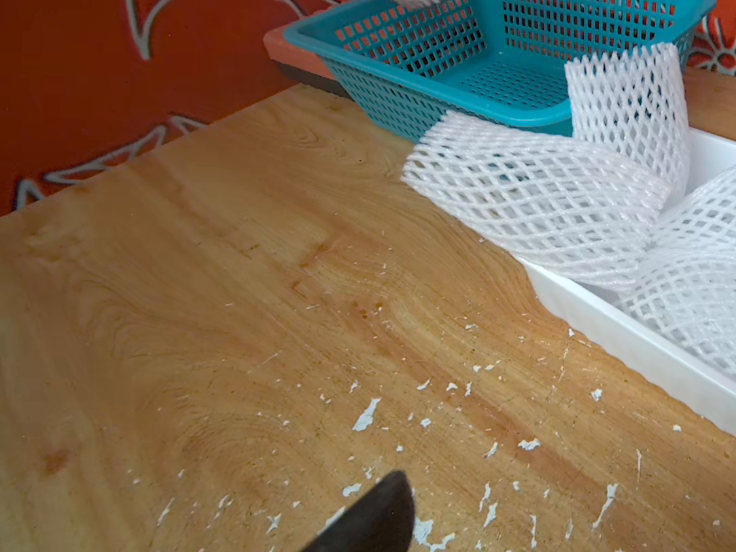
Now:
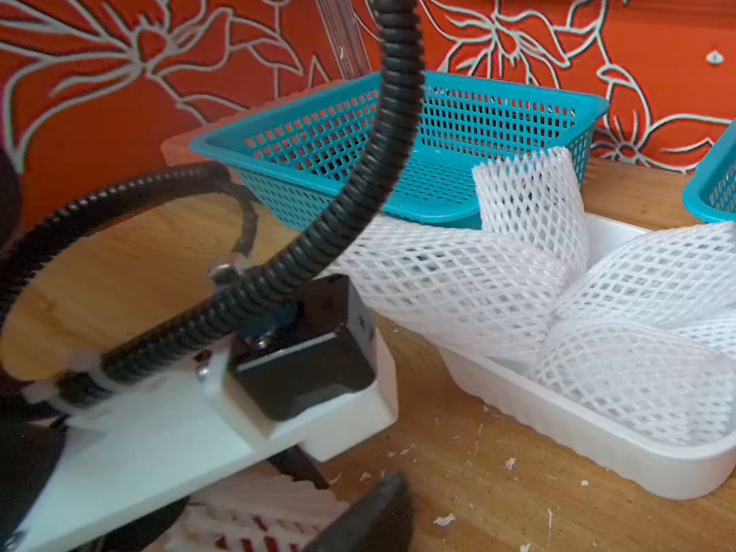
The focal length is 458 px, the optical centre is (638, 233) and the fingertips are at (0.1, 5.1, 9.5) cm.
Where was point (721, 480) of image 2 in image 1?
out of view
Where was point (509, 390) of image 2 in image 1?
[597, 319]
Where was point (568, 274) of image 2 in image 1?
[669, 196]
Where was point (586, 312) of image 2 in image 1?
[686, 241]
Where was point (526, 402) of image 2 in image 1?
[615, 334]
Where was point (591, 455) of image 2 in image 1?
[685, 400]
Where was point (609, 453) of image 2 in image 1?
[706, 402]
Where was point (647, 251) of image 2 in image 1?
out of view
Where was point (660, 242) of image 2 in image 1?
out of view
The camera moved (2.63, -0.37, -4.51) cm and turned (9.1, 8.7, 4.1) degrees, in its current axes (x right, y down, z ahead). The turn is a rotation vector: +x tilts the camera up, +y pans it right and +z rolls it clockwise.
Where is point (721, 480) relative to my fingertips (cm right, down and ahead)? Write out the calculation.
In image 1: out of view, so can't triangulate
Estimated depth: about 26.7 cm
Right of the camera: about 4.9 cm
Down from the camera: about 13.5 cm
Offset = (right, down, depth) - fingertips = (4.9, 13.5, 26.7) - (0.1, 5.1, 9.5) = (4.8, 8.4, 17.2) cm
Would the fingertips close on that exact spot? no
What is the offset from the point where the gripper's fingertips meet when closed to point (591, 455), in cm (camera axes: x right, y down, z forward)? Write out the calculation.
In image 1: (685, 400)
Lens distortion: small
Corrected for the turn = (685, 400) rotated by (-9.1, -8.7, -4.1) degrees = (631, 485)
Parallax in x = 631 - 591 = 40 px
Pixels from centre = 631 - 638 = -7 px
Depth = (focal length * move right - pixels from centre * move ahead) / parallax = (458 * 2.63 - (-7) * (-4.51)) / 40 = (1204.54 - 31.57) / 40 = 1172.97 / 40 = 29.3 cm
Right of the camera: about -3.0 cm
Down from the camera: about 13.3 cm
Offset = (right, down, depth) - fingertips = (-3.0, 13.3, 29.3) - (0.1, 5.1, 9.5) = (-3.1, 8.2, 19.8) cm
Would the fingertips close on that exact spot? no
